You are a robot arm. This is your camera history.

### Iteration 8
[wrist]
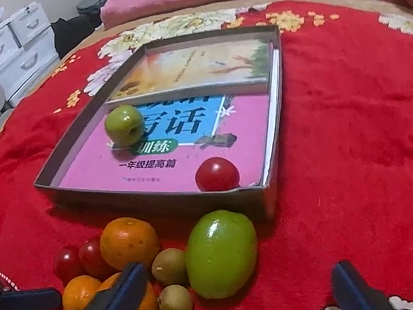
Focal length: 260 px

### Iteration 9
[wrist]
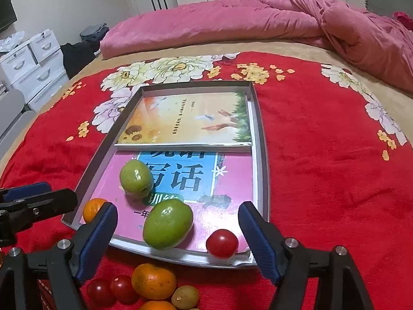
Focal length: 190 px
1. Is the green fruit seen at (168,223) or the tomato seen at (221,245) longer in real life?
The green fruit.
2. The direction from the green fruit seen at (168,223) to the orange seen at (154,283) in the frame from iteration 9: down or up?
Down.
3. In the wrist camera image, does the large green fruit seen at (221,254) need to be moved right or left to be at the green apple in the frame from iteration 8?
Left.
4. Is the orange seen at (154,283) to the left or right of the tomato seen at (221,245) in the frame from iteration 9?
Left.
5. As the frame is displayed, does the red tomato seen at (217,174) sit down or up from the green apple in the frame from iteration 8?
Down.
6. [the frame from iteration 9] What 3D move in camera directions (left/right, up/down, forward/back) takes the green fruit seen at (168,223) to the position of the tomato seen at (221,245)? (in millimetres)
Right by 47 mm; down by 17 mm; back by 12 mm.
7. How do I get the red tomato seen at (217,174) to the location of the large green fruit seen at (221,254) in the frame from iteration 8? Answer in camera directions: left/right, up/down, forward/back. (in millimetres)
Right by 5 mm; down by 46 mm; back by 30 mm.
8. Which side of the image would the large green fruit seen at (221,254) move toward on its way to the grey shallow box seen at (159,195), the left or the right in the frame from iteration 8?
Left.
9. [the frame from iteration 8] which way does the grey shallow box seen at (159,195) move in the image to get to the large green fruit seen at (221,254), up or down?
Down.
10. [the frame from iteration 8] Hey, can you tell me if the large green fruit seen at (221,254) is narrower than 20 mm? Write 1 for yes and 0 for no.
0
